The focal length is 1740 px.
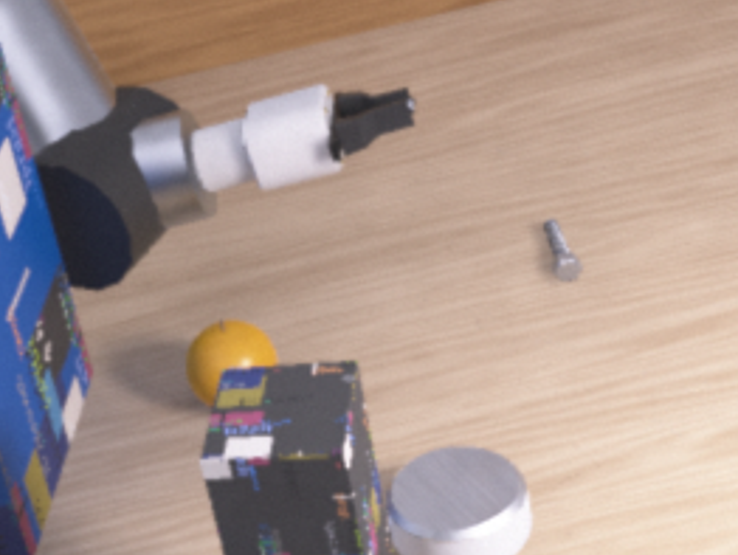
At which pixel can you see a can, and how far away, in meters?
(457,511), 1.041 meters

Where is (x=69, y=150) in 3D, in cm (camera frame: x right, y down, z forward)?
(-21.0, -8.8, 120.3)

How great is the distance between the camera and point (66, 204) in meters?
1.204

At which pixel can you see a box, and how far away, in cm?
[305, 542], 88.8 cm

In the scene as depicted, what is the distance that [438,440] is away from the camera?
115.3 cm

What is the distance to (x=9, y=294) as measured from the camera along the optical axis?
1101 mm

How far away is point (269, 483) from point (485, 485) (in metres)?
0.224

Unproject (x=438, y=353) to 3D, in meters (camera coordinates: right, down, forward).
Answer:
(0.048, 0.053, 1.232)

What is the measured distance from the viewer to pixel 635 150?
56.00 inches

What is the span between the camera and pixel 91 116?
123.4 cm

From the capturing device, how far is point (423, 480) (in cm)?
106.8

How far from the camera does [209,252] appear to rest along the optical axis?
1.387m

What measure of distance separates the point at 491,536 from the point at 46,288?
355mm

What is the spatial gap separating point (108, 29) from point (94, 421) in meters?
0.522

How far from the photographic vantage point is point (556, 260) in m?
1.278
